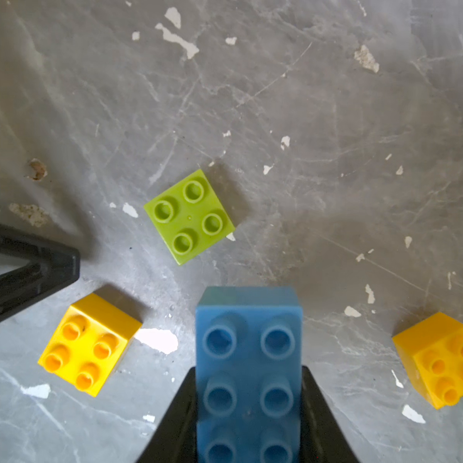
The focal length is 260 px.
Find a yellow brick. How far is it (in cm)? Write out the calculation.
Location: (95, 330)
Opposite edges: (59, 324), (117, 361)
Size in pixels = sqrt((117 - 59)**2 + (361 - 324)**2) = 69 px
True size ~ 3.1 cm
Distance = focal length * true size / size in pixels = 260 * 3.1 / 69 = 11.7 cm
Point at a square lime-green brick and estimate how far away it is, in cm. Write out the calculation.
Location: (190, 219)
Opposite edges: (171, 186), (208, 247)
Size in pixels = sqrt((208 - 171)**2 + (247 - 186)**2) = 71 px
True size ~ 3.2 cm
Distance = focal length * true size / size in pixels = 260 * 3.2 / 71 = 11.7 cm
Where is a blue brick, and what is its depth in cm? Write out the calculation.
Location: (247, 320)
Opposite edges: (196, 374), (301, 374)
Size in pixels = 301 - 196 = 105 px
True size ~ 3.1 cm
Distance = focal length * true size / size in pixels = 260 * 3.1 / 105 = 7.7 cm
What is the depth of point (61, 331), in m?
0.120
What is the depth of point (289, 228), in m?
0.145
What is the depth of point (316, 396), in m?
0.077
